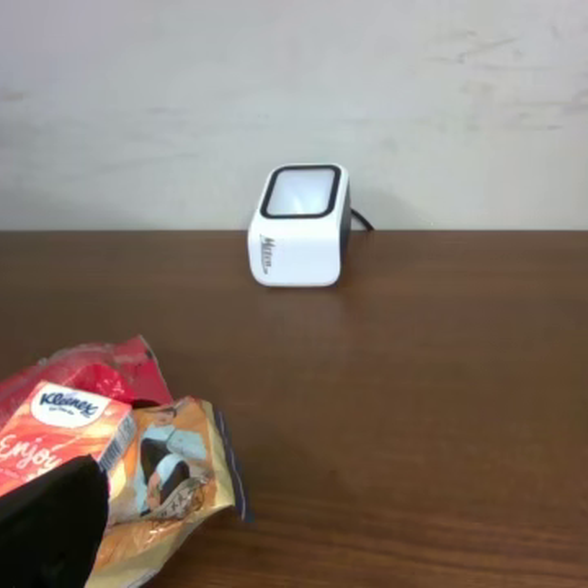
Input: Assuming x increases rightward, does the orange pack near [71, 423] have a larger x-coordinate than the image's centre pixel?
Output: No.
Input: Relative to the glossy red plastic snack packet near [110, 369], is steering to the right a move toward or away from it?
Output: Away from.
